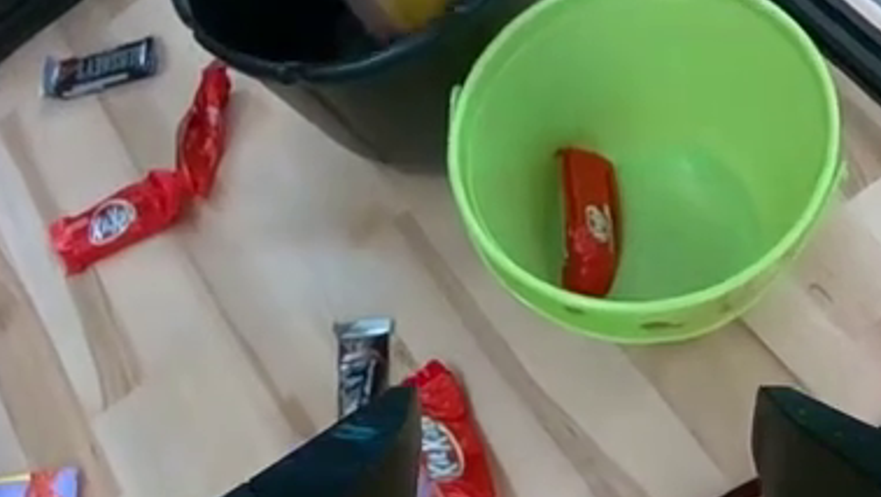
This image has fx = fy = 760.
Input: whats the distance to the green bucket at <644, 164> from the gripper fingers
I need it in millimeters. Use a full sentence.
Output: The distance from the fingertips to the green bucket at <644, 164> is 314 mm.
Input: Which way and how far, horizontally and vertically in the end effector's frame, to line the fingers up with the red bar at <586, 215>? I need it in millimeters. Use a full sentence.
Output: Aligning the claw with the red bar at <586, 215> in the end effector's frame takes 14 mm right and 39 mm down.
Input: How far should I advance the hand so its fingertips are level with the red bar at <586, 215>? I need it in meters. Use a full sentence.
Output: Measured along the approach axis, the fingertips are short of the red bar at <586, 215> by 0.277 m.
